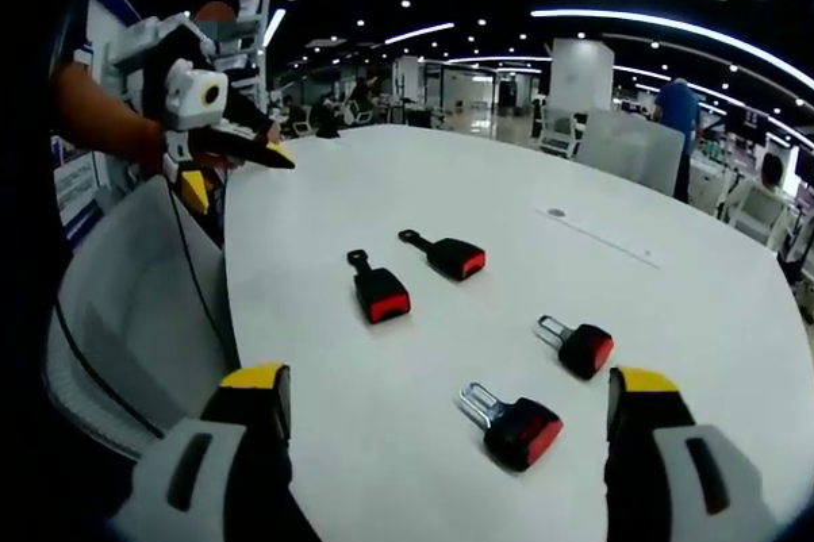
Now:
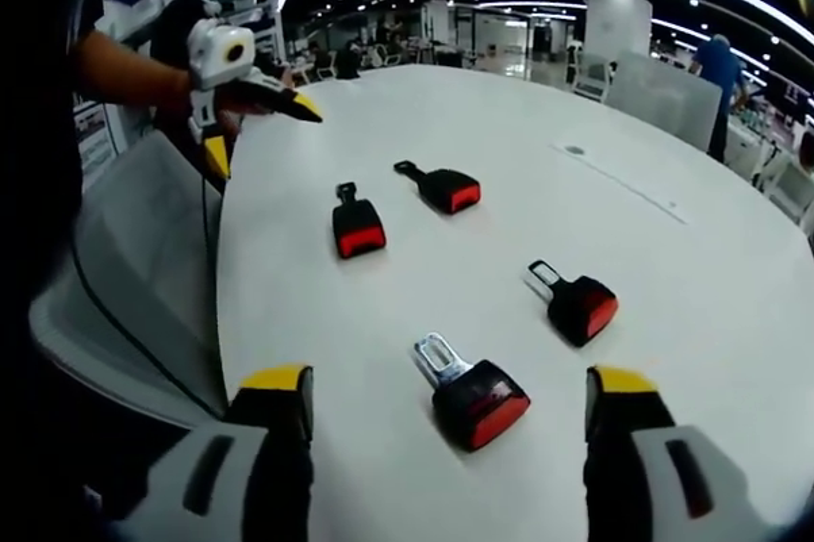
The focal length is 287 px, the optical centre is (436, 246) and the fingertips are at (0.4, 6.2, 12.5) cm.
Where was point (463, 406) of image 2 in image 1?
[512, 437]
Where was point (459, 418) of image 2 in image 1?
[509, 446]
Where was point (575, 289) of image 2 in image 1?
[578, 335]
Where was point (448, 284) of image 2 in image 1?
[472, 342]
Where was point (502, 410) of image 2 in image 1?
[542, 434]
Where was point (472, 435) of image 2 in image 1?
[521, 458]
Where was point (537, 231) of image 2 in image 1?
[536, 290]
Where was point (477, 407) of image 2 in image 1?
[523, 435]
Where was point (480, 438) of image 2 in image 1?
[528, 460]
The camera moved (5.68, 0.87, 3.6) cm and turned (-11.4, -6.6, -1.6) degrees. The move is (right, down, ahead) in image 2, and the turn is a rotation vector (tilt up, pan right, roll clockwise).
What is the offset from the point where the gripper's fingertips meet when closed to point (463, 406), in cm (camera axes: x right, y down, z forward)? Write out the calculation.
Same point in image 1: (512, 437)
Lens distortion: too large to triangulate
Estimated depth ≈ 14.6 cm
Right of the camera ≈ 1.5 cm
Down from the camera ≈ 9.2 cm
Offset = (right, down, depth) - fingertips = (1.5, 9.2, 14.6) - (0.4, 6.2, 12.5) = (1.1, 3.0, 2.1) cm
Would closing now pinch that exact spot? no
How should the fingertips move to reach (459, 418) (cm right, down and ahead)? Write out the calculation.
Same point in image 1: (509, 446)
Lens distortion: too large to triangulate
Estimated depth ≈ 14.3 cm
Right of the camera ≈ 1.3 cm
Down from the camera ≈ 9.9 cm
Offset = (right, down, depth) - fingertips = (1.3, 9.9, 14.3) - (0.4, 6.2, 12.5) = (0.9, 3.7, 1.8) cm
Would closing now pinch that exact spot? no
